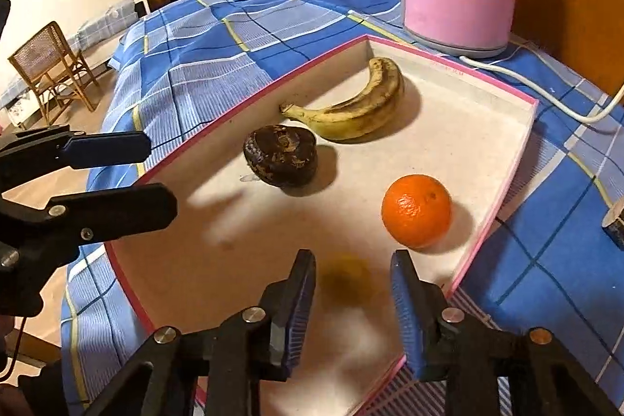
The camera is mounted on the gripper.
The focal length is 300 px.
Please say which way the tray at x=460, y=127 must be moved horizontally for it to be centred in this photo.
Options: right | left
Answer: left
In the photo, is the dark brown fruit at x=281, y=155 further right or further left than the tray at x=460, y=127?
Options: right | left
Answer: left
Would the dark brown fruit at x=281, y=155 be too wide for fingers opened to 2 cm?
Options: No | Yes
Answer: Yes
